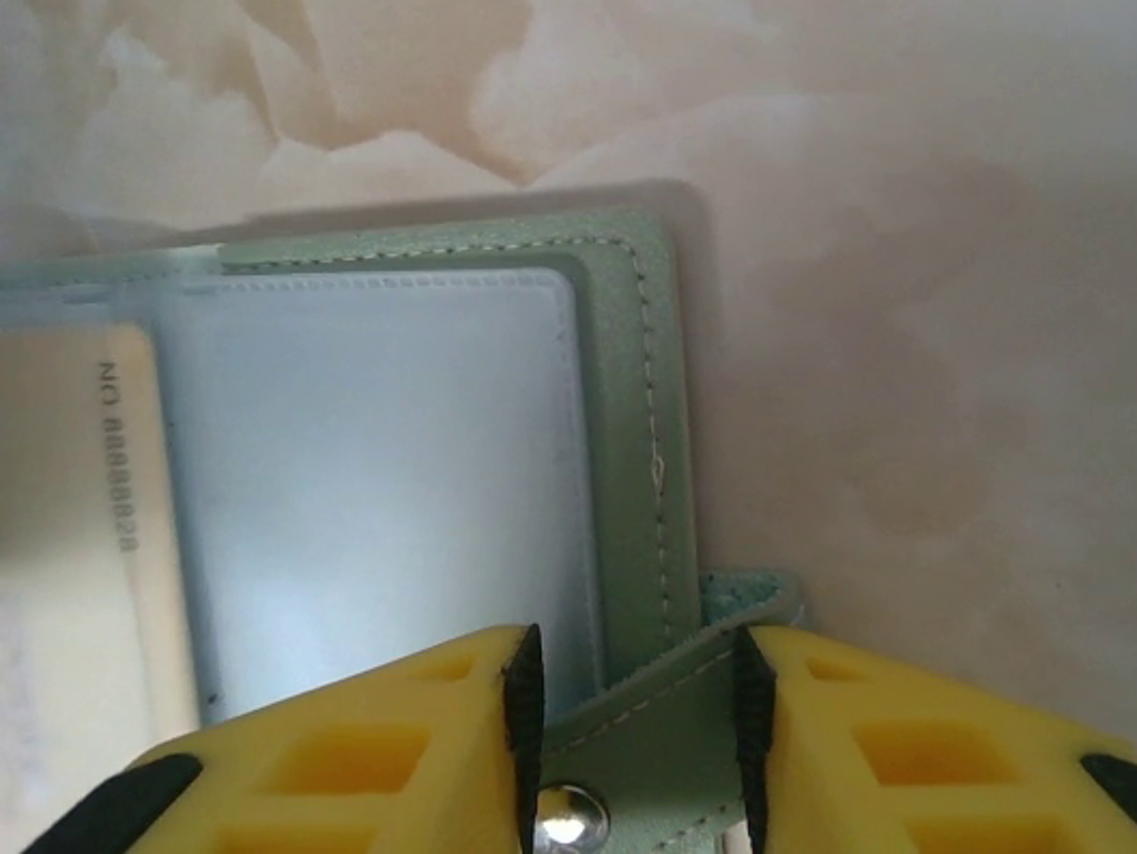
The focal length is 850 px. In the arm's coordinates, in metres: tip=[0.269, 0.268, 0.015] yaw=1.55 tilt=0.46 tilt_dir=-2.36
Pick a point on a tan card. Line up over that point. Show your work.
Tan card: at (69, 661)
Where the gripper would land: (643, 664)
Error right in the picture ≈ -0.084 m
Error up in the picture ≈ -0.012 m
Picture right, in the arm's axes = (cos(yaw), sin(yaw)) = (cos(1.55), sin(1.55)) = (0.021, 1.000)
Picture up, in the arm's axes = (-sin(yaw), cos(yaw)) = (-1.000, 0.021)
Move = error right * picture right + error up * picture up = -0.084 * (0.021, 1.000) + (-0.012) * (-1.000, 0.021) = (0.010, -0.084) m
New position = tip + move = (0.269, 0.268) + (0.010, -0.084) = (0.279, 0.184) m
Length of the move = sqrt(0.010^2 + (-0.084)^2) = 0.085 m
Already lined up (within 0.02 m)? 0.085 >= 0.02, so no
